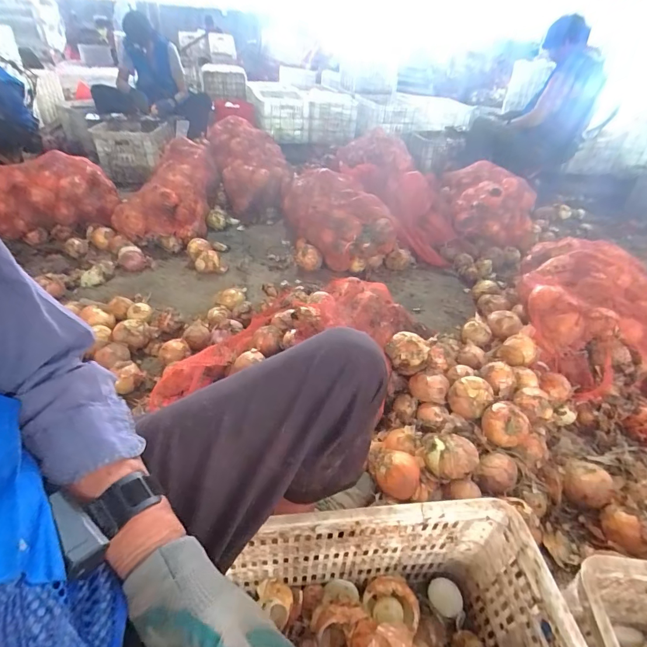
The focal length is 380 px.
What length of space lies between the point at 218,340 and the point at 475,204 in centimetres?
121.8

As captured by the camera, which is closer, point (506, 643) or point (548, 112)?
point (506, 643)

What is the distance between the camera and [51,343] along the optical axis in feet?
1.102

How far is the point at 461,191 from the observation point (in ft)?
5.725

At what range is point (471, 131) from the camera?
2.062m

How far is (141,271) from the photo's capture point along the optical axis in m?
1.454

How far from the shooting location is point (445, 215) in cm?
165.3

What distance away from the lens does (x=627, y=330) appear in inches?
41.78

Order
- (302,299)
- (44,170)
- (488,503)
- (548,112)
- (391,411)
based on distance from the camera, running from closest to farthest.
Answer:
(488,503) → (391,411) → (302,299) → (44,170) → (548,112)

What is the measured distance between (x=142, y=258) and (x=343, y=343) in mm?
1244

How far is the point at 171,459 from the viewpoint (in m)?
0.431

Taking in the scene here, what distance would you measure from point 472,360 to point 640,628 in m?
0.597

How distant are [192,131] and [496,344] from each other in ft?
7.311

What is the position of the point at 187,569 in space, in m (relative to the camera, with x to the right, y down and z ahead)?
(-0.112, 0.202, 0.311)

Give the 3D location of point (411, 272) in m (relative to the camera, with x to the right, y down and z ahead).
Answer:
(0.363, -0.207, 1.556)

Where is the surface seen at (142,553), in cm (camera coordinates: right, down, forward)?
(-15.8, 20.1, 33.1)

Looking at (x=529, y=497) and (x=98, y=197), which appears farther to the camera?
(x=98, y=197)

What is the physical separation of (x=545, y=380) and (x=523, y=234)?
97.7 cm

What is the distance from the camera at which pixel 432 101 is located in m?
2.112

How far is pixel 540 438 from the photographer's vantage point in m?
0.889

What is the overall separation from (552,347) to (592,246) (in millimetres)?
417

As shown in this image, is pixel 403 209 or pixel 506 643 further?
pixel 403 209

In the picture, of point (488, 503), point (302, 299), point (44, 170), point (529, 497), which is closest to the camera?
point (488, 503)
